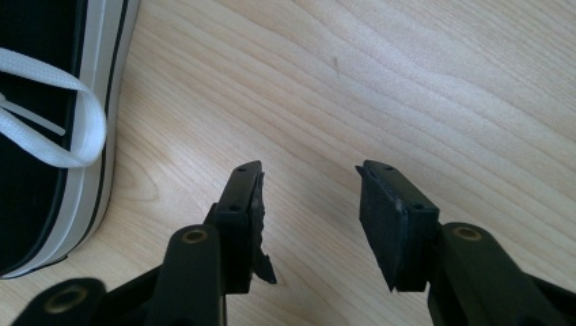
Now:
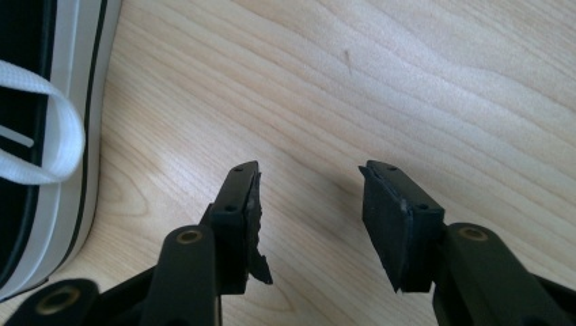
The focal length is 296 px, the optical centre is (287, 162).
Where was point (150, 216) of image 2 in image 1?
[159, 201]
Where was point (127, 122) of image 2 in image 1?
[140, 117]
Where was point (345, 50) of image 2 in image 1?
[334, 57]
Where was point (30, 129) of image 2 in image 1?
[62, 120]
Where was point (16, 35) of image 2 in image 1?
[54, 41]
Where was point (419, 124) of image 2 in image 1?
[397, 122]
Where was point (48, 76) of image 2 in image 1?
[77, 75]
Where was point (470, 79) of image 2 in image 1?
[441, 84]
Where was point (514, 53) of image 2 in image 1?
[478, 63]
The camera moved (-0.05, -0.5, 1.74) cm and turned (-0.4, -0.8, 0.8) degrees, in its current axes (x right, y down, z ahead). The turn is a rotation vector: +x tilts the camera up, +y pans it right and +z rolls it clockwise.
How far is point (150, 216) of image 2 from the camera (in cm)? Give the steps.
In image 1: (159, 201)
Lens distortion: small
With the camera's turn undone = (159, 201) rotated by (0.4, 0.8, -0.8) degrees = (165, 200)
Parallax in y = 200 - 216 = -16 px
Pixels from centre = 200 - 162 = 38 px
Depth = (focal length * move down - pixels from centre * move ahead) / parallax = (296 * (-0.5) - 38 * 1.74) / (-16) = (-148 - 66.12) / (-16) = -214.12 / (-16) = 13.4 cm
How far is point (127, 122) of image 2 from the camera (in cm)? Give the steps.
In image 1: (140, 117)
Lens distortion: small
With the camera's turn undone = (140, 117) rotated by (0.4, 0.8, -0.8) degrees = (144, 117)
Parallax in x = 144 - 127 = 17 px
Pixels from centre = 144 - 287 = -143 px
Depth = (focal length * move right - pixels from centre * move ahead) / parallax = (296 * (-0.05) - (-143) * 1.74) / 17 = (-14.8 - (-248.82)) / 17 = 234.02 / 17 = 13.8 cm
